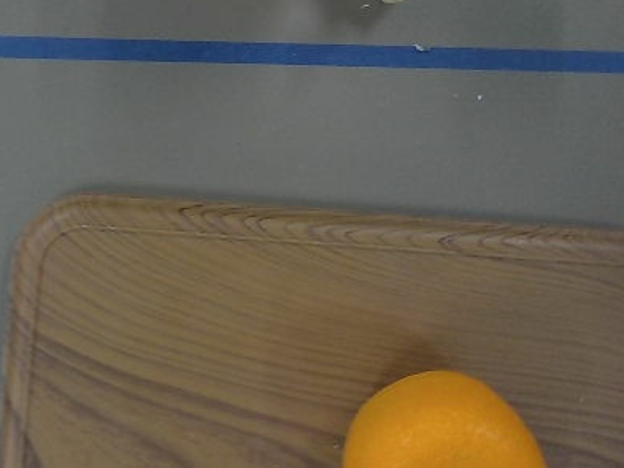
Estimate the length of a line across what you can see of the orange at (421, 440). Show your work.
True size ≈ 7.3 cm
Edges: (345, 440), (535, 440)
Size in pixels = 535 - 345 = 190 px
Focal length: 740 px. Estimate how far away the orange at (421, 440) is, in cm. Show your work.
Distance = focal length × true size / size in pixels = 740 × 7.3 / 190 = 28.4 cm
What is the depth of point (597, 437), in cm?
32.3
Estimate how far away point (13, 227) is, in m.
0.333
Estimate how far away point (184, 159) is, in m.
0.337
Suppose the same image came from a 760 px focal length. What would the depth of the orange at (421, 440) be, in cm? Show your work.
Distance = focal length × true size / size in pixels = 760 × 7.3 / 190 = 29.2 cm
